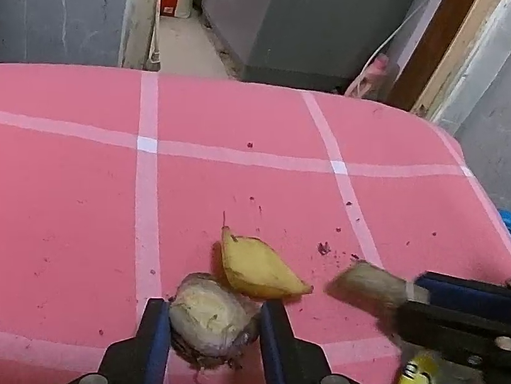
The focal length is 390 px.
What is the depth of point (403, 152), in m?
0.229
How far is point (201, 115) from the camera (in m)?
0.206
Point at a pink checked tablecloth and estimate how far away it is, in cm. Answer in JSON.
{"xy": [9, 203], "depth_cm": 13.6}
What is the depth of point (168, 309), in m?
0.125
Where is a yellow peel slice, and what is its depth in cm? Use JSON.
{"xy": [257, 269], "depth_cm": 13.9}
